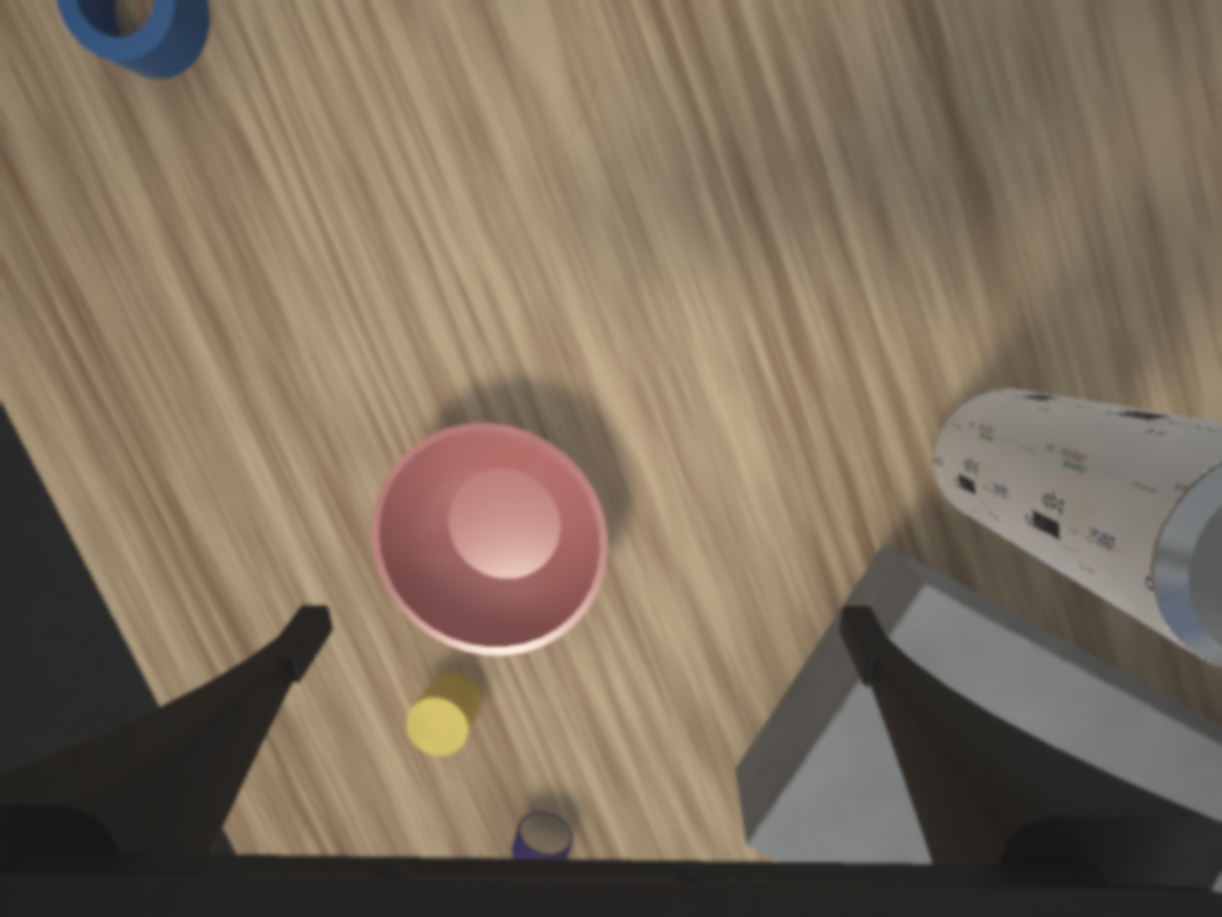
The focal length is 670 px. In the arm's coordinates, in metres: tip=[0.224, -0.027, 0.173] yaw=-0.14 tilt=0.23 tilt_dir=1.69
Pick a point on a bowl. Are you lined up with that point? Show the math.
Bowl: pixel (489, 539)
Where the gripper would land: (628, 472)
Offset right in the picture: about -0.060 m
Offset up in the picture: about -0.030 m
Picture right, in the arm's axes = (cos(yaw), sin(yaw)) = (cos(-0.14), sin(-0.14)) = (0.990, -0.140)
Picture up, in the arm's axes = (-sin(yaw), cos(yaw)) = (0.140, 0.990)
Move = offset right * picture right + offset up * picture up = -0.060 * (0.990, -0.140) + (-0.030) * (0.140, 0.990) = (-0.064, -0.021) m
Goal = tip + move = (0.224, -0.027) + (-0.064, -0.021) = (0.160, -0.048) m
Length of the move = sqrt((-0.064)^2 + (-0.021)^2) = 0.067 m
Lined up (within 0.02 m)? 0.067 >= 0.02, so no
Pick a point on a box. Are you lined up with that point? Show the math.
Box: pixel (844, 755)
Where the gripper would land: (628, 472)
Offset right in the picture: about 0.082 m
Offset up in the picture: about -0.096 m
Picture right, in the arm's axes = (cos(yaw), sin(yaw)) = (cos(-0.14), sin(-0.14)) = (0.990, -0.140)
Picture up, in the arm's axes = (-sin(yaw), cos(yaw)) = (0.140, 0.990)
Move = offset right * picture right + offset up * picture up = 0.082 * (0.990, -0.140) + (-0.096) * (0.140, 0.990) = (0.068, -0.107) m
Goal = tip + move = (0.224, -0.027) + (0.068, -0.107) = (0.292, -0.134) m
Length of the move = sqrt(0.068^2 + (-0.107)^2) = 0.127 m
Lined up (within 0.02 m)? 0.127 >= 0.02, so no
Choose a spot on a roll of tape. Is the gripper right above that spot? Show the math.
Roll of tape: pixel (153, 46)
Where the gripper would land: (628, 472)
Offset right in the picture: about -0.177 m
Offset up in the picture: about 0.165 m
Picture right, in the arm's axes = (cos(yaw), sin(yaw)) = (cos(-0.14), sin(-0.14)) = (0.990, -0.140)
Picture up, in the arm's axes = (-sin(yaw), cos(yaw)) = (0.140, 0.990)
Move = offset right * picture right + offset up * picture up = -0.177 * (0.990, -0.140) + 0.165 * (0.140, 0.990) = (-0.152, 0.188) m
Goal = tip + move = (0.224, -0.027) + (-0.152, 0.188) = (0.072, 0.161) m
Length of the move = sqrt((-0.152)^2 + 0.188^2) = 0.242 m
Lined up (within 0.02 m)? 0.242 >= 0.02, so no
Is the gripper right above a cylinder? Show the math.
Cylinder: pixel (443, 713)
Where the gripper would land: (628, 472)
Offset right in the picture: about -0.079 m
Offset up in the picture: about -0.102 m
Picture right, in the arm's axes = (cos(yaw), sin(yaw)) = (cos(-0.14), sin(-0.14)) = (0.990, -0.140)
Picture up, in the arm's axes = (-sin(yaw), cos(yaw)) = (0.140, 0.990)
Move = offset right * picture right + offset up * picture up = -0.079 * (0.990, -0.140) + (-0.102) * (0.140, 0.990) = (-0.092, -0.090) m
Goal = tip + move = (0.224, -0.027) + (-0.092, -0.090) = (0.132, -0.117) m
Length of the move = sqrt((-0.092)^2 + (-0.090)^2) = 0.129 m
Lined up (within 0.02 m)? 0.129 >= 0.02, so no
